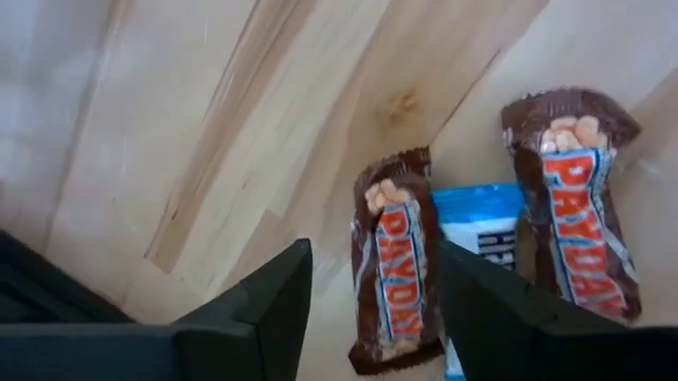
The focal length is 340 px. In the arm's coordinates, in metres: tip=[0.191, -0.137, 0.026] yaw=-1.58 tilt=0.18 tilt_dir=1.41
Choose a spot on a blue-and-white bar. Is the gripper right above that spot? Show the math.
Blue-and-white bar: at (479, 224)
Spot straight below the gripper: (377, 234)
Offset right in the image ≈ 0.035 m
Offset up in the image ≈ 0.003 m
Image right, in the arm's axes = (cos(yaw), sin(yaw)) = (cos(-1.58), sin(-1.58)) = (-0.009, -1.000)
Image up, in the arm's axes = (-sin(yaw), cos(yaw)) = (1.000, -0.009)
Move = offset right × image right + offset up × image up = 0.035 × (-0.009, -1.000) + 0.003 × (1.000, -0.009) = (0.003, -0.035) m
Target = tip + move = (0.191, -0.137) + (0.003, -0.035) = (0.194, -0.172) m
Length of the move = √(0.003² + (-0.035)²) = 0.035 m
Lined up (within 0.02 m)? 0.035 ≥ 0.02, so no
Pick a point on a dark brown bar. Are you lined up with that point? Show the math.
Dark brown bar: at (394, 259)
Spot straight below the gripper: (377, 234)
Offset right in the image ≈ 0.006 m
Offset up in the image ≈ -0.010 m
Image right, in the arm's axes = (cos(yaw), sin(yaw)) = (cos(-1.58), sin(-1.58)) = (-0.009, -1.000)
Image up, in the arm's axes = (-sin(yaw), cos(yaw)) = (1.000, -0.009)
Move = offset right × image right + offset up × image up = 0.006 × (-0.009, -1.000) + (-0.010) × (1.000, -0.009) = (-0.010, -0.006) m
Target = tip + move = (0.191, -0.137) + (-0.010, -0.006) = (0.181, -0.143) m
Length of the move = √((-0.010)² + (-0.006)²) = 0.012 m
Lined up (within 0.02 m)? 0.012 < 0.02, so yes
